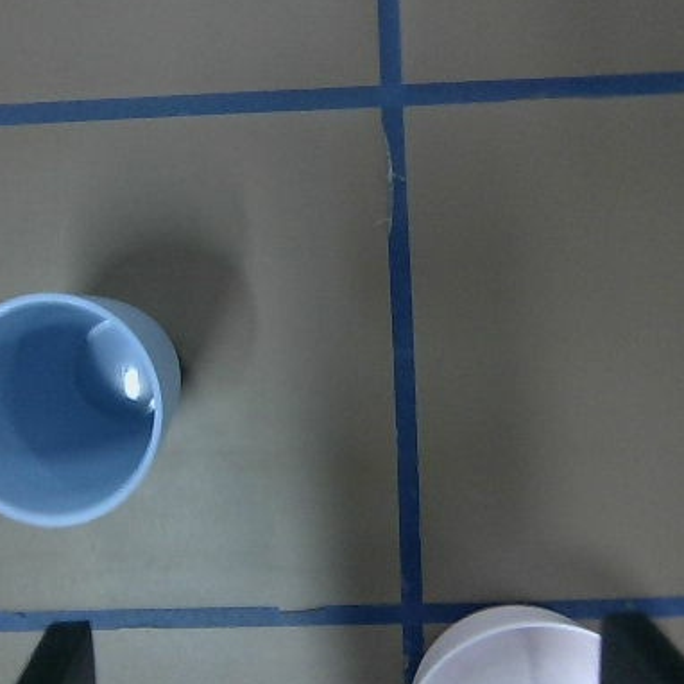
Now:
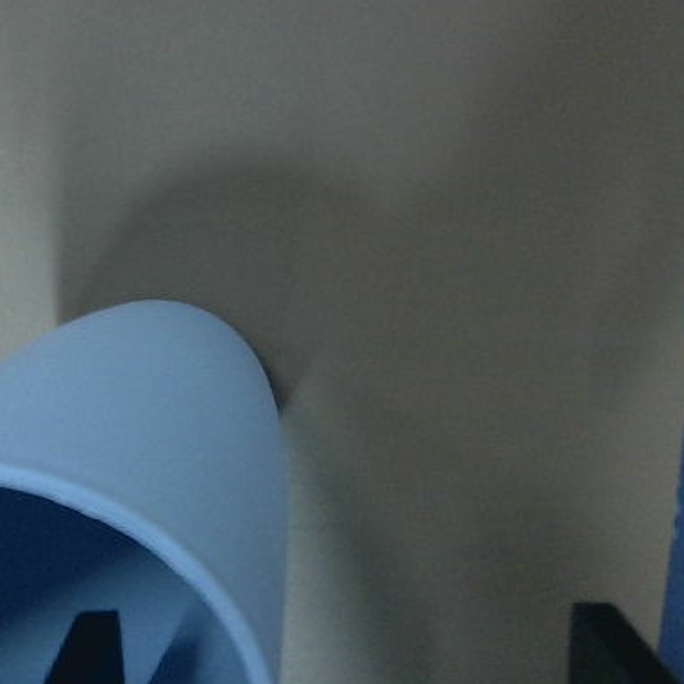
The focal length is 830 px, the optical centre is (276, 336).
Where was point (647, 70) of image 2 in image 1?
[351, 201]
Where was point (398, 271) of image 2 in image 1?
[241, 298]
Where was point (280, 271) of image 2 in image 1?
[182, 298]
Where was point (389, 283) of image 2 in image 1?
[237, 304]
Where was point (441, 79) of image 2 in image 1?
[258, 204]
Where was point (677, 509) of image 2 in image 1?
[396, 431]
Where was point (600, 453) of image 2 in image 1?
[352, 398]
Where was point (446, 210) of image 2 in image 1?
[264, 266]
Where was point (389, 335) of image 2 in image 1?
[238, 333]
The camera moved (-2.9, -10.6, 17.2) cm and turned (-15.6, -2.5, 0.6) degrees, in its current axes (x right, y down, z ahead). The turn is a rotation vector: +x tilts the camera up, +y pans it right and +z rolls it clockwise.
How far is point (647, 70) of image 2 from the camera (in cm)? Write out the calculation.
In image 1: (351, 201)
Lens distortion: small
Corrected for the turn = (351, 201) rotated by (15.6, 2.5, -0.6) degrees = (393, -51)
Disparity in x = 393 - 647 = -254 px
Pixels from centre = 393 - 276 = 117 px
Depth = (focal length · move right - pixels from centre · move ahead) / disparity = (830 · (-2.9) - 117 · 17.2) / (-254) = (-2407 - 2012.4) / (-254) = -4419.4 / (-254) = 17.4 cm
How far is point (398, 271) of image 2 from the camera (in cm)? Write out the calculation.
In image 1: (241, 298)
Lens distortion: small
Corrected for the turn = (241, 298) rotated by (15.6, 2.5, -0.6) degrees = (275, 63)
Disparity in y = 63 - 271 = -208 px
Pixels from centre = 63 - 336 = -273 px
Depth = (focal length · move down - pixels from centre · move ahead) / disparity = (830 · (-10.6) - (-273) · 17.2) / (-208) = (-8798 - (-4695.6)) / (-208) = -4102.4 / (-208) = 19.7 cm
